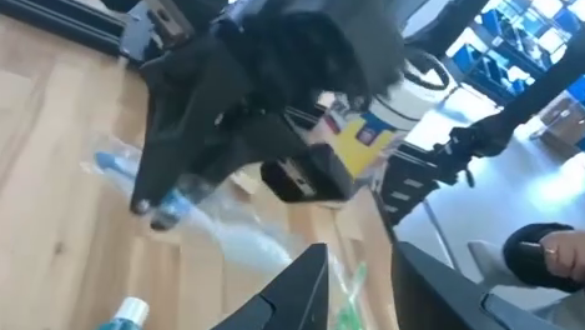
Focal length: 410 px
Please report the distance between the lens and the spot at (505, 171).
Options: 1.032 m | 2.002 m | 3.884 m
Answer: 3.884 m
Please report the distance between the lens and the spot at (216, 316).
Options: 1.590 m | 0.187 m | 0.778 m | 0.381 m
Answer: 0.381 m
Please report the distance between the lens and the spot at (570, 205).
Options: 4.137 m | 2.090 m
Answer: 4.137 m
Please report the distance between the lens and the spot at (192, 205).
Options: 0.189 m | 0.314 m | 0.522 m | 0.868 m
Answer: 0.189 m
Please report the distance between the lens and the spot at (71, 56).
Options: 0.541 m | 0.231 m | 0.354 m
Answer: 0.541 m
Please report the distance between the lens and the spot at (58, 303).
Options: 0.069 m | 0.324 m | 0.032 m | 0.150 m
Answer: 0.324 m
